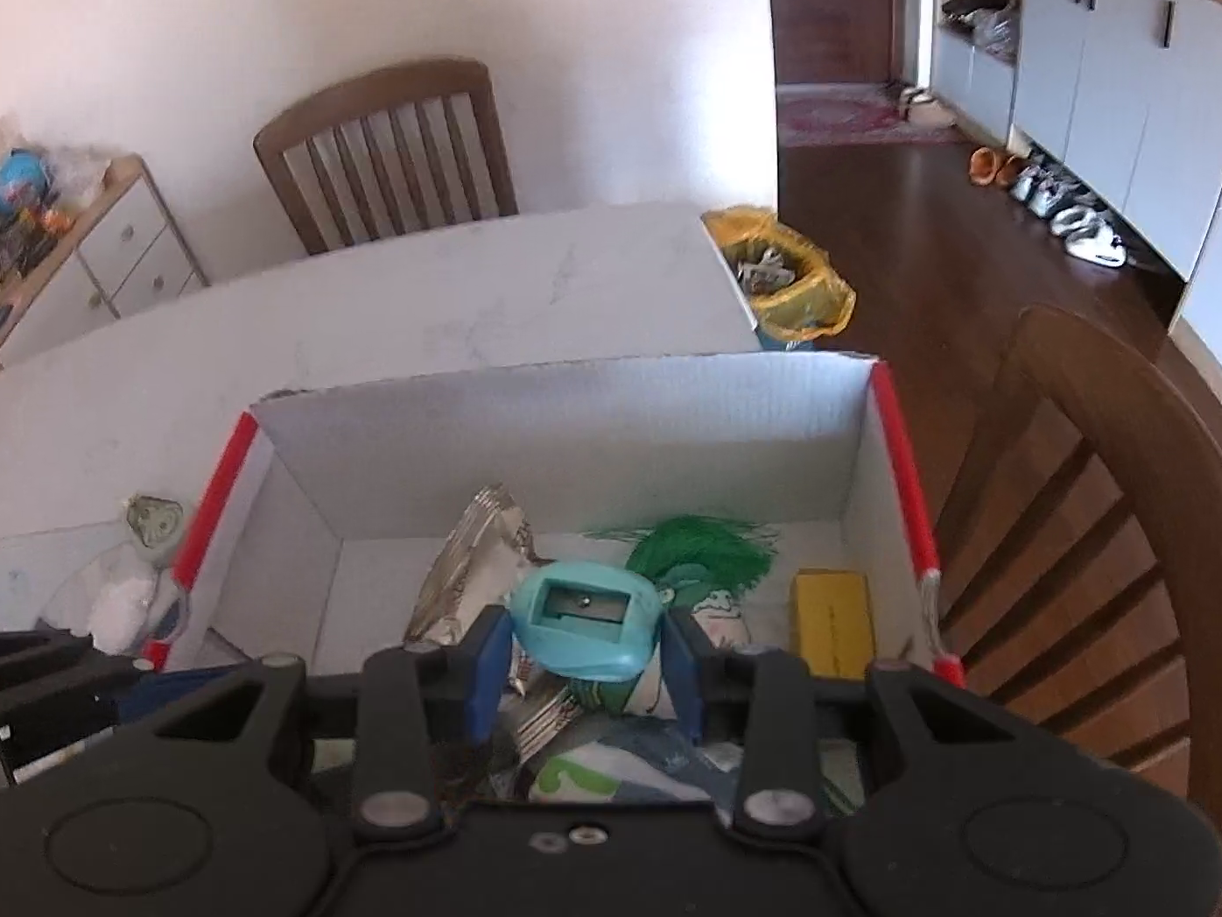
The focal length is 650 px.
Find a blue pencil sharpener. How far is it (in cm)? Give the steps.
Pixel: (586, 620)
Endpoints: (571, 678), (594, 563)
Span in the image = √((594 - 571)² + (678 - 563)²) = 117 px
Real span ≈ 2.7 cm
Distance = focal length · real span / span in the image = 650 · 2.7 / 117 = 15.0 cm
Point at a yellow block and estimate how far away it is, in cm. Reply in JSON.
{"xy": [830, 612], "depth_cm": 24.5}
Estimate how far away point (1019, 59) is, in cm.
153.8
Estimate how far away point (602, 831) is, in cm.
5.6
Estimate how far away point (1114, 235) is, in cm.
140.1
